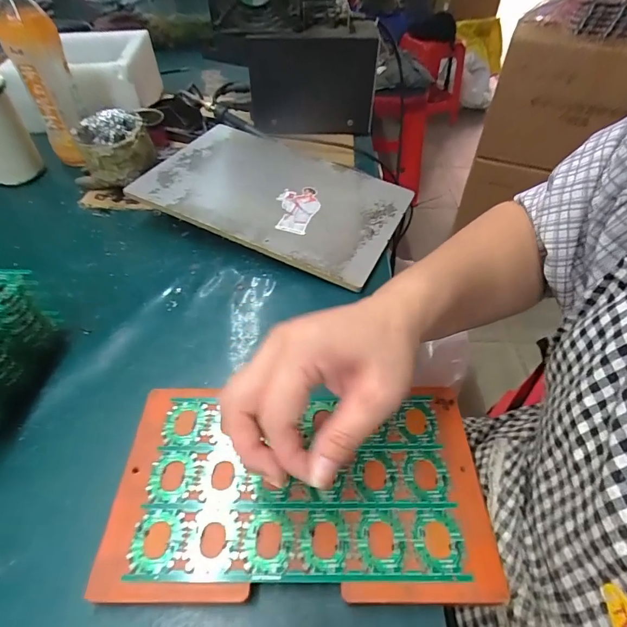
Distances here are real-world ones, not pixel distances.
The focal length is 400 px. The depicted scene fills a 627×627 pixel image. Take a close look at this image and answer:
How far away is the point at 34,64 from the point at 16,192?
0.538 ft

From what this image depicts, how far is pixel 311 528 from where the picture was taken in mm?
250

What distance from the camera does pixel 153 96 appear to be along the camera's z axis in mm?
792

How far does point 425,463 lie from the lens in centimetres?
27.5

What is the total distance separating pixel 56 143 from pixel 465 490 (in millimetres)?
665

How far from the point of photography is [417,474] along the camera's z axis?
271mm

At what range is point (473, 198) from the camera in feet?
5.16

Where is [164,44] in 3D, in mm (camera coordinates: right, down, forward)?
(-410, -737, 1104)

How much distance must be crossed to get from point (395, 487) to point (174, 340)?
235 mm

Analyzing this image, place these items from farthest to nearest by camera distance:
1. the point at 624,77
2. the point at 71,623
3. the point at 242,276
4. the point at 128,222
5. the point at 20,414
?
the point at 624,77, the point at 128,222, the point at 242,276, the point at 20,414, the point at 71,623

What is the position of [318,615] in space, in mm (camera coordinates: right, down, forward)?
(3, 176, 234)

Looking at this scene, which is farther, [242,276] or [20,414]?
[242,276]

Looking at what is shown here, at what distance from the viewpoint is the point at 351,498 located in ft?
0.86

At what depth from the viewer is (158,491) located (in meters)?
0.27

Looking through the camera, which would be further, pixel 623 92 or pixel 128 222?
pixel 623 92

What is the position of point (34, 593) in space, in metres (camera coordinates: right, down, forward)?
(-0.168, 0.169, 0.243)

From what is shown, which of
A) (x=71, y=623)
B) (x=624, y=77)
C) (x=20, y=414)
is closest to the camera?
(x=71, y=623)

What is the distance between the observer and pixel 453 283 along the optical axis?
0.896 feet

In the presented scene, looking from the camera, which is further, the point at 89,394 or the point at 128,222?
the point at 128,222

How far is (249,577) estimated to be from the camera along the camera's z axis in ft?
0.76

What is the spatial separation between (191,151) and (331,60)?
273 mm

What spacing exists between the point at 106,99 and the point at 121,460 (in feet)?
1.85

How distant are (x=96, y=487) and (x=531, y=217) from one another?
15.78 inches
